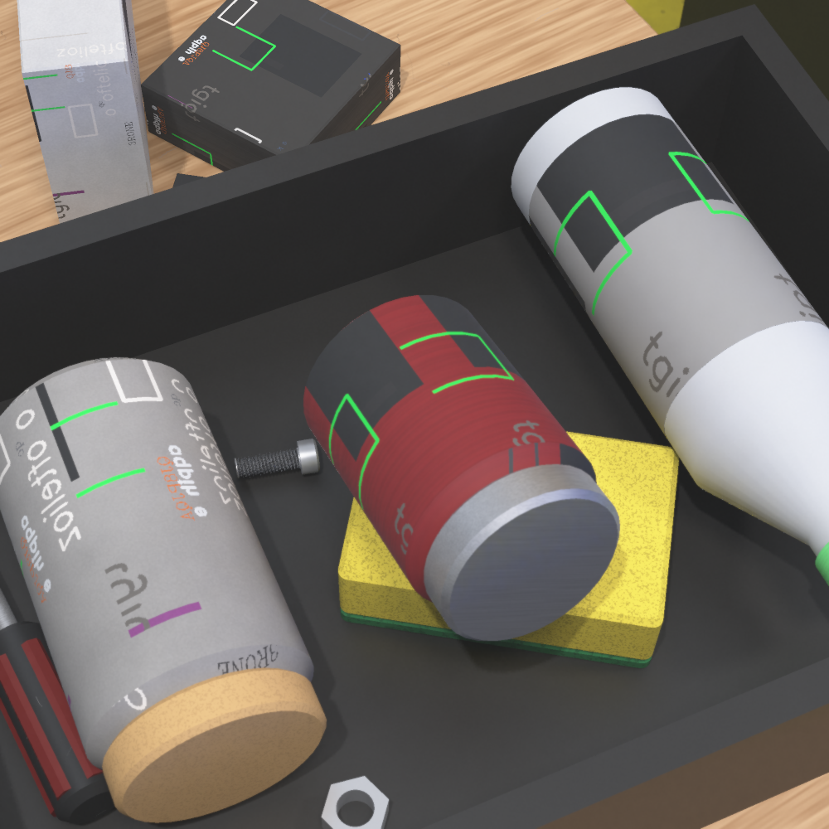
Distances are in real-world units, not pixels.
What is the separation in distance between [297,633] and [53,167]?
0.731 ft

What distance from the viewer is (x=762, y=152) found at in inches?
26.06

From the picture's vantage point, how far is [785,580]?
601 millimetres

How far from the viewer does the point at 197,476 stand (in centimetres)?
54.1

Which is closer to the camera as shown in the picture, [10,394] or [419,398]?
[419,398]

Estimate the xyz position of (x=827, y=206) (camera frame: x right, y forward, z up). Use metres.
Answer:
(0.152, 0.629, 0.077)

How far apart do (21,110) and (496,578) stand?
342 mm

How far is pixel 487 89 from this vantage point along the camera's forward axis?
2.062ft

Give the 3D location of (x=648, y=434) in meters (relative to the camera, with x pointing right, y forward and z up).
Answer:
(0.087, 0.633, -0.008)

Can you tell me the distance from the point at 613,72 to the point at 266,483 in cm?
19.9

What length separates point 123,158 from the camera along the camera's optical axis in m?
0.648

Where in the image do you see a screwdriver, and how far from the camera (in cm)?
(46, 724), 54.2 cm

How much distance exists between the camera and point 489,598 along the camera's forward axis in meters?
0.501

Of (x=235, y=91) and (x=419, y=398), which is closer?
(x=419, y=398)

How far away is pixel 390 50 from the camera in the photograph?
0.701m

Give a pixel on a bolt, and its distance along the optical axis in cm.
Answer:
(280, 461), 61.5 cm

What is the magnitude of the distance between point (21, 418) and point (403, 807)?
0.176 m

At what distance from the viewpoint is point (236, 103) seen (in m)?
0.684

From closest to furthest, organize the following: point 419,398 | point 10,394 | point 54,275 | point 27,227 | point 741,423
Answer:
1. point 419,398
2. point 741,423
3. point 54,275
4. point 10,394
5. point 27,227
